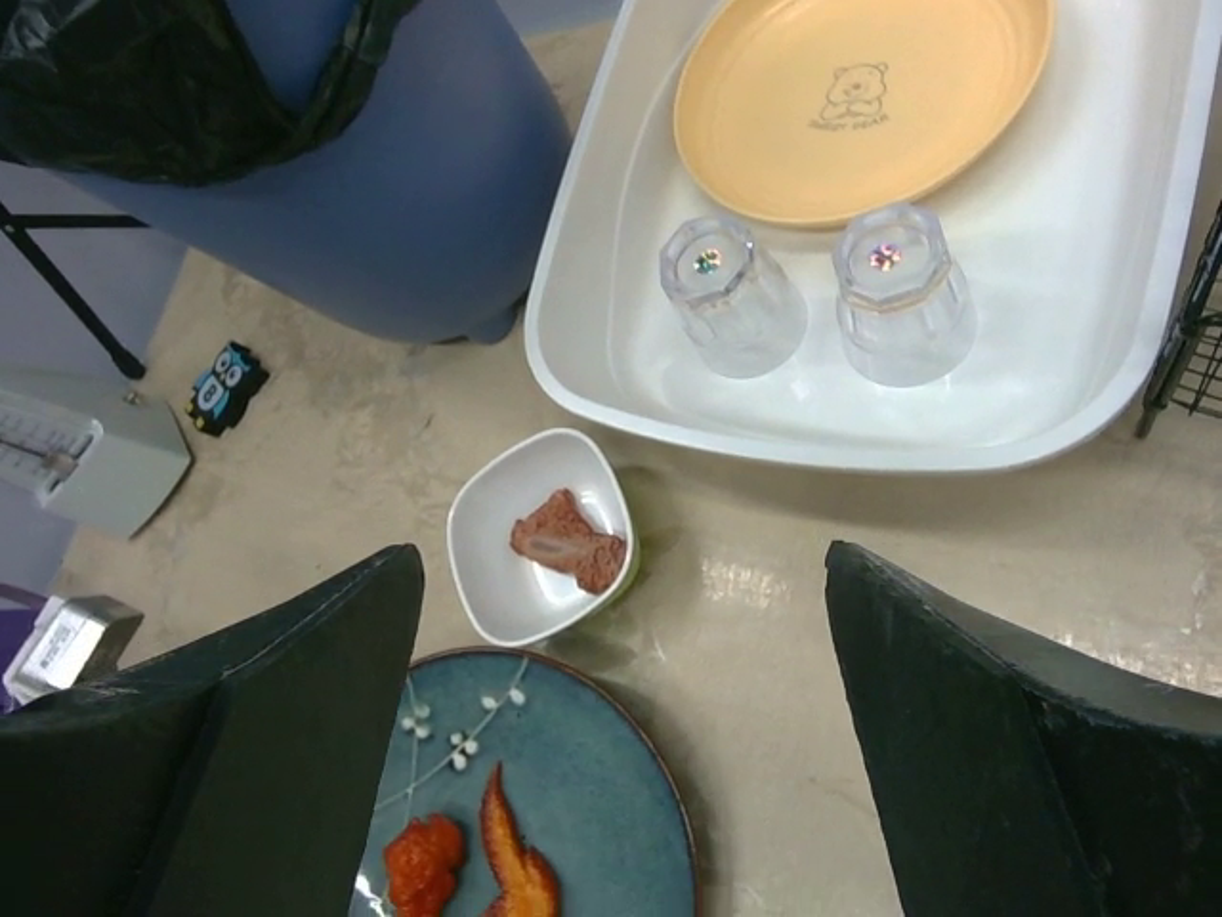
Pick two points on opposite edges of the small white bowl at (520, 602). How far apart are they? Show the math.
Physical span ≈ 9.9 cm
Edges: (499, 460), (579, 620)
Apparent span = √((579 - 499)² + (620 - 460)²) = 179 px
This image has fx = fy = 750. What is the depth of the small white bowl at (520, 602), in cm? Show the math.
Distance = focal length × physical span / apparent span = 750 × 9.9 / 179 = 41.5 cm
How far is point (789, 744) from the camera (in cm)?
34.2
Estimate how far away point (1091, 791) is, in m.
0.064
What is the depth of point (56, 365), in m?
0.671
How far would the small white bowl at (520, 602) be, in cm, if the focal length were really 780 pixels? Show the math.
Distance = focal length × physical span / apparent span = 780 × 9.9 / 179 = 43.1 cm
